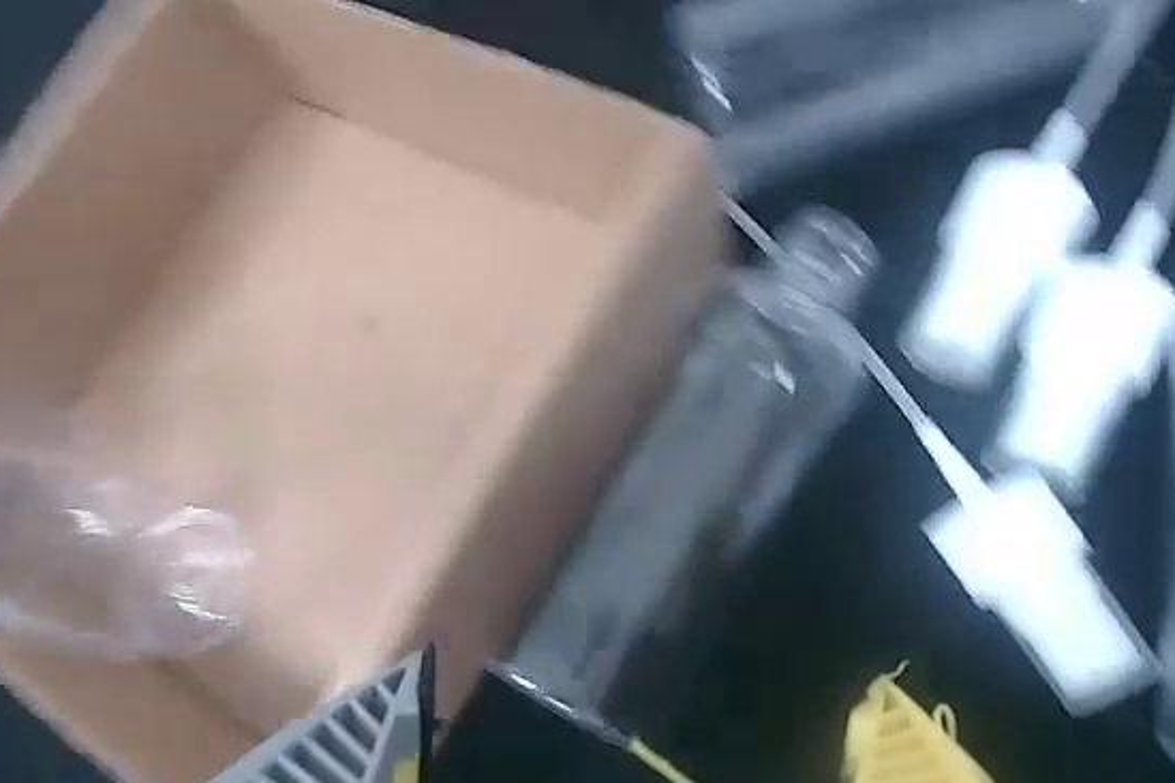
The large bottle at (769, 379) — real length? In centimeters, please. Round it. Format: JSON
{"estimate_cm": 12}
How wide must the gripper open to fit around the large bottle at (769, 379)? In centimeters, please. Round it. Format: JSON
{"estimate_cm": 3}
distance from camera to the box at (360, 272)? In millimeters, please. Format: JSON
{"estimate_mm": 262}
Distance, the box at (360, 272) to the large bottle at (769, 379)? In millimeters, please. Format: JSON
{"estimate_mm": 114}
